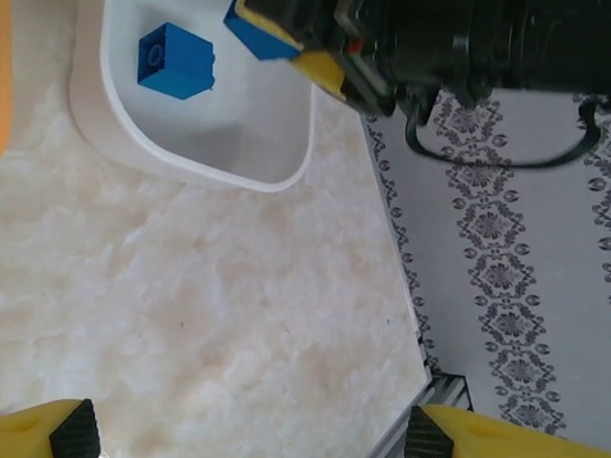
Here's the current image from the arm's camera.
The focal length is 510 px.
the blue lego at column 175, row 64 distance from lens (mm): 316
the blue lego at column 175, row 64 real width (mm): 51
